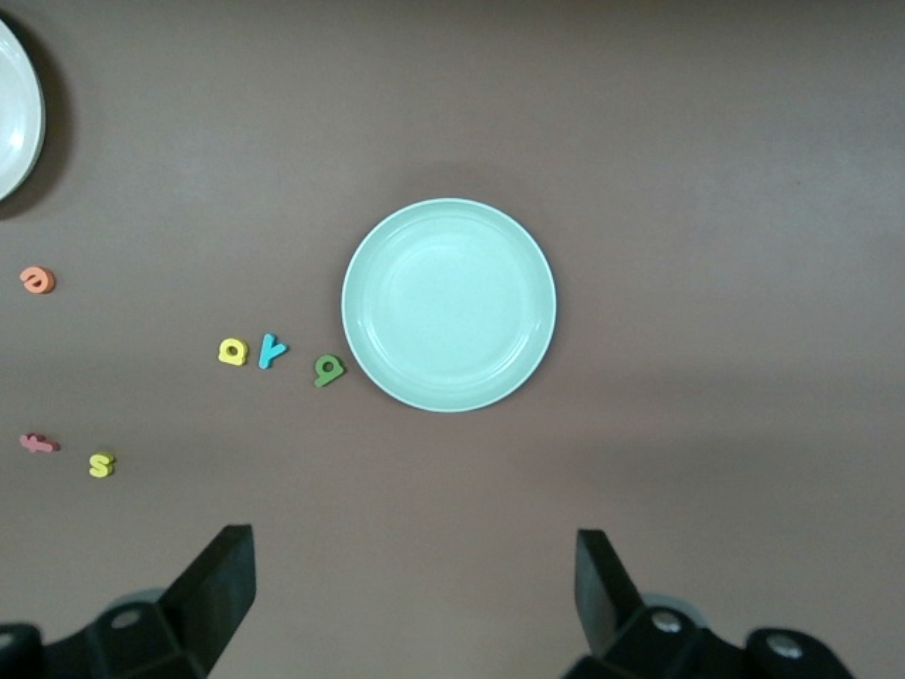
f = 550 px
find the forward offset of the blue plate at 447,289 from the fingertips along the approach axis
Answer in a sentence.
The forward distance from the fingertips along the gripper's pointing direction to the blue plate at 447,289 is 37.0 cm.
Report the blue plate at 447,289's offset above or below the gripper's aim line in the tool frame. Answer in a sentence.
The gripper's vertical error to the blue plate at 447,289, expressed in its own frame, is 6.7 cm up.
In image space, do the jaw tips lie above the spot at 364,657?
Yes.
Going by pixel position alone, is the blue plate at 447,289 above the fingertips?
Yes.
